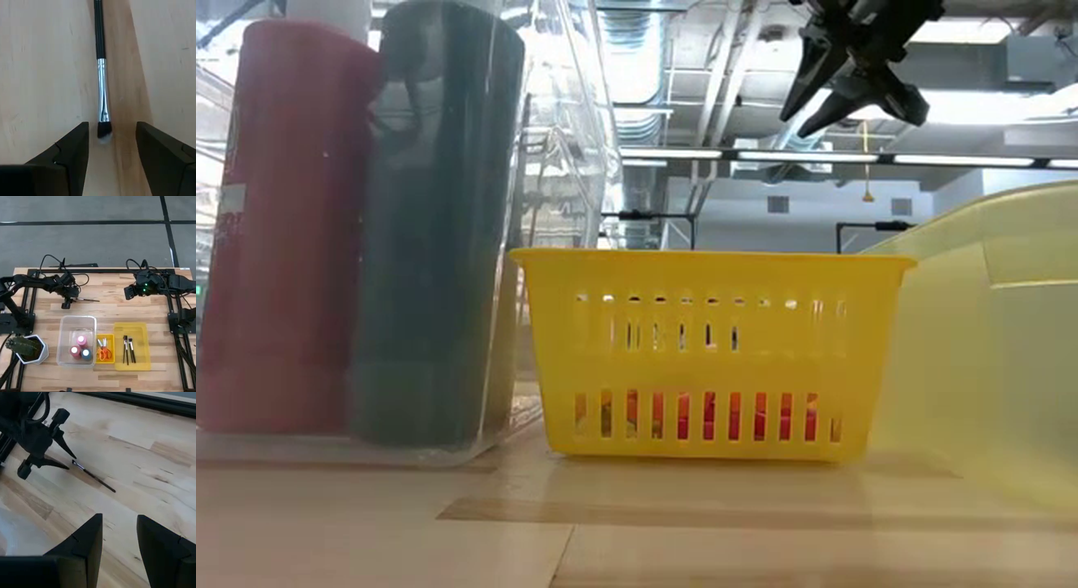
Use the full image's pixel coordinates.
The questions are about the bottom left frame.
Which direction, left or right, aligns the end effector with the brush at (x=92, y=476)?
Left.
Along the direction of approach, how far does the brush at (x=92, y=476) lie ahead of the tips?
12.3 inches.
